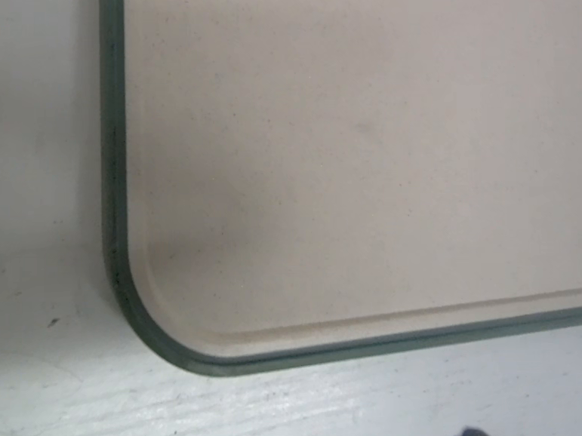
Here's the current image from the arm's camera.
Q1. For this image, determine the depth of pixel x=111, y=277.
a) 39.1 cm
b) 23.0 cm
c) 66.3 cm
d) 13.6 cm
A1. d

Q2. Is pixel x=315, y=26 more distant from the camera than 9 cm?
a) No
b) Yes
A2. b

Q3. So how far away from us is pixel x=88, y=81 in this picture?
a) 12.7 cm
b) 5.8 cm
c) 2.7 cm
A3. a

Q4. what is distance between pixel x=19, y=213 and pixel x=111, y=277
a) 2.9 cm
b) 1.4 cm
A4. a

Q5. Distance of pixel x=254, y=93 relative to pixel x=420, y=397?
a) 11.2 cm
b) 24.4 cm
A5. a

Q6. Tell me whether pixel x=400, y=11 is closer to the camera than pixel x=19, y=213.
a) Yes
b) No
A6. b

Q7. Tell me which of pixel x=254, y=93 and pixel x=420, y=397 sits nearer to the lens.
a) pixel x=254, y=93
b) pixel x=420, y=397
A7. a

